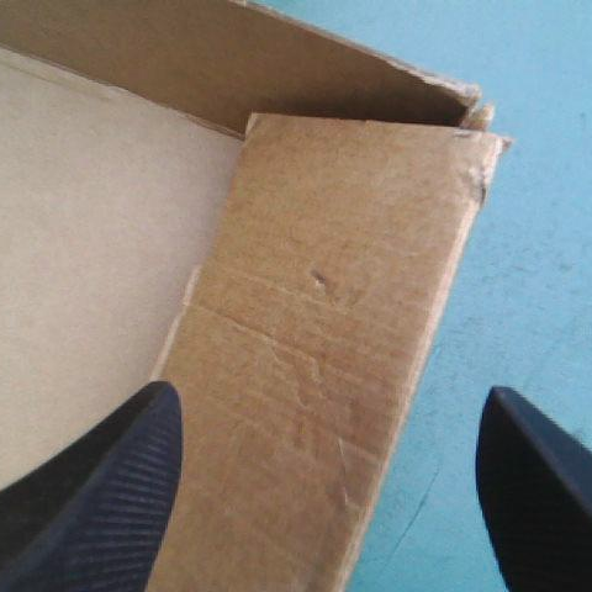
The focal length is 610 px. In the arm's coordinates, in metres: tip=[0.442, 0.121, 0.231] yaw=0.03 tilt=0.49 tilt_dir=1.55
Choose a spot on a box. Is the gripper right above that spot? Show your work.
Box: pixel (209, 196)
Where the gripper would land: (322, 404)
Offset right in the picture ≈ -0.049 m
Offset up in the picture ≈ 0.080 m
Picture right, in the arm's axes = (cos(yaw), sin(yaw)) = (cos(0.03), sin(0.03)) = (1.000, 0.030)
Picture up, in the arm's axes = (-sin(yaw), cos(yaw)) = (-0.030, 1.000)
Move = offset right × picture right + offset up × picture up = -0.049 × (1.000, 0.030) + 0.080 × (-0.030, 1.000) = (-0.051, 0.079) m
Goal = tip + move = (0.442, 0.121) + (-0.051, 0.079) = (0.391, 0.200) m
Length of the move = √((-0.051)² + 0.079²) = 0.094 m
Lined up (within 0.02 m)? 0.094 ≥ 0.02, so no
